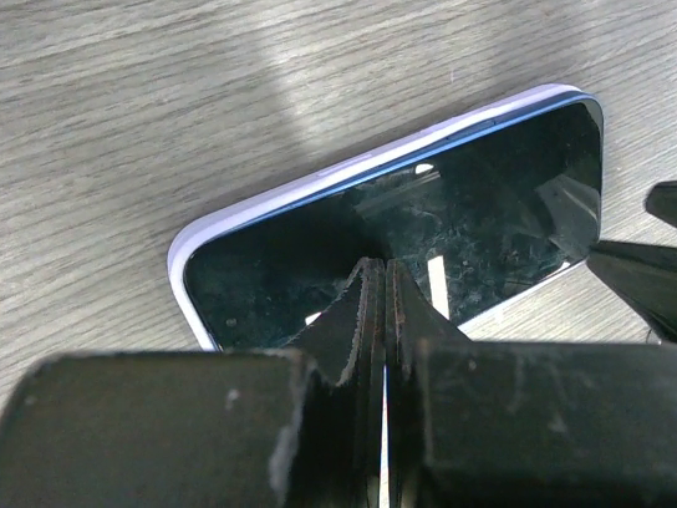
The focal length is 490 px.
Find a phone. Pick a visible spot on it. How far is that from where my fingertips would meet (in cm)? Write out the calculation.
Where the fingertips would meet: pixel (382, 271), depth ≈ 14.9 cm
Phone: pixel (484, 199), depth ≈ 16.5 cm
Forward = object depth − fingertip depth = 16.5 − 14.9 = 1.6 cm
Right of the fingertips ≈ 3.4 cm
Down from the fingertips ≈ -2.2 cm
Distance = √(forward² + right² + down²) = √(1.6² + 3.4² + (-2.2)²) = 4.4 cm
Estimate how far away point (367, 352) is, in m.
0.079
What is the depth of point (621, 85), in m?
0.193
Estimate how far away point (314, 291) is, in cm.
14.7
